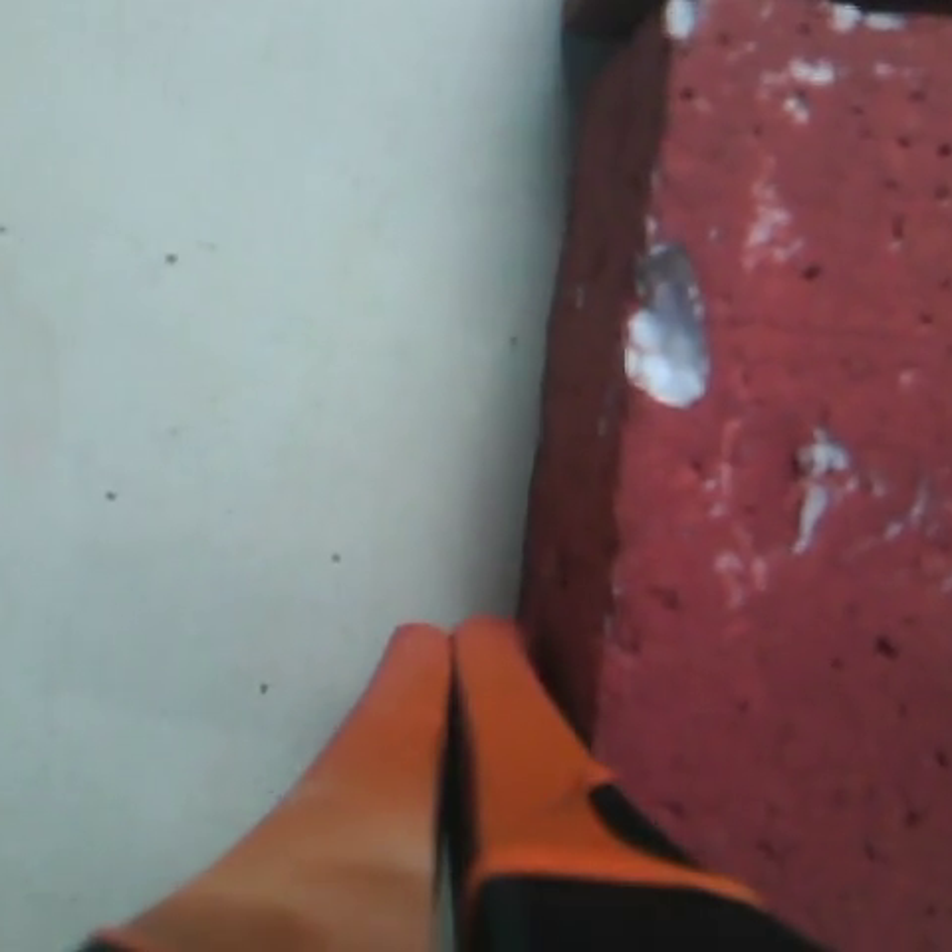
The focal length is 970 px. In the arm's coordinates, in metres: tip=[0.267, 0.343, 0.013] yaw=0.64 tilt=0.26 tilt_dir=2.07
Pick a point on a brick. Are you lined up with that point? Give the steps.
Brick: pixel (841, 498)
Where the gripper would land: (447, 641)
Error right in the picture ≈ 0.038 m
Error up in the picture ≈ 0.028 m
Picture right, in the arm's axes = (cos(yaw), sin(yaw)) = (cos(0.64), sin(0.64)) = (0.802, 0.597)
Picture up, in the arm's axes = (-sin(yaw), cos(yaw)) = (-0.597, 0.802)
Move = error right * picture right + error up * picture up = 0.038 * (0.802, 0.597) + 0.028 * (-0.597, 0.802) = (0.014, 0.045) m
Goal = tip + move = (0.267, 0.343) + (0.014, 0.045) = (0.281, 0.388) m
Length of the move = sqrt(0.014^2 + 0.045^2) = 0.047 m
Lined up (within 0.02 m)? 0.047 >= 0.02, so no
